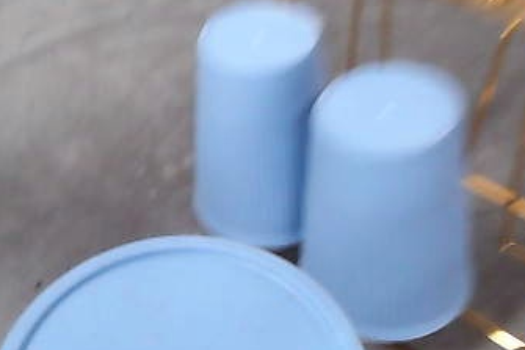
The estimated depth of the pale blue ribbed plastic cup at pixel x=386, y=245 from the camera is 292 millimetres.
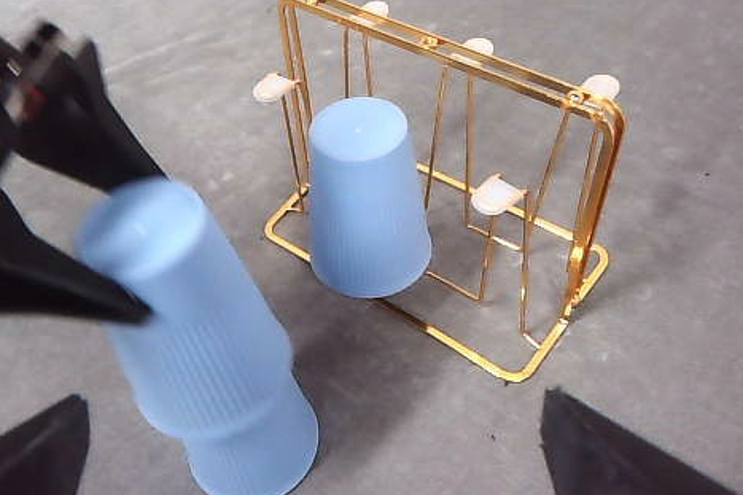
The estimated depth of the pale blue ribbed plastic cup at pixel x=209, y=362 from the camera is 327 millimetres.
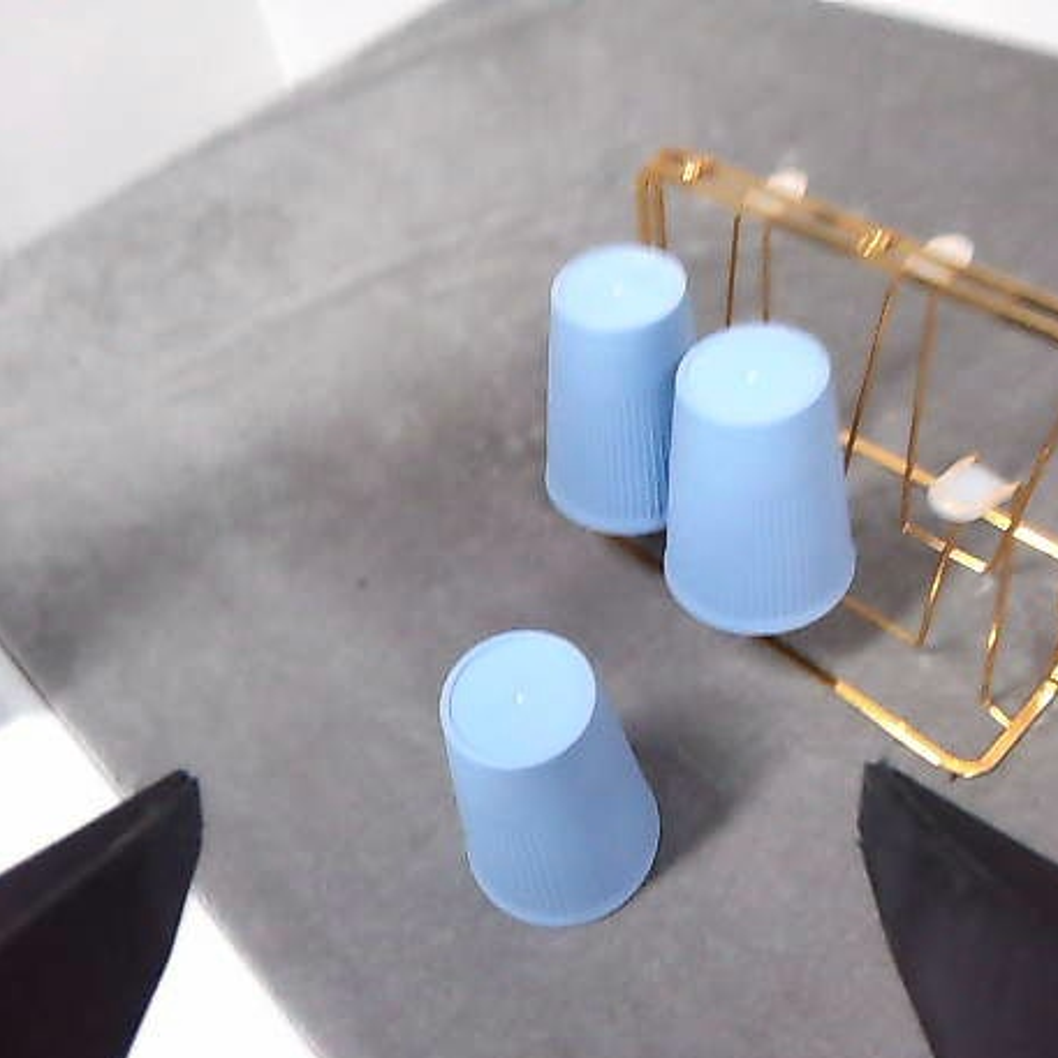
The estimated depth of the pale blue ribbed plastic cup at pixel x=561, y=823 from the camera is 367 millimetres.
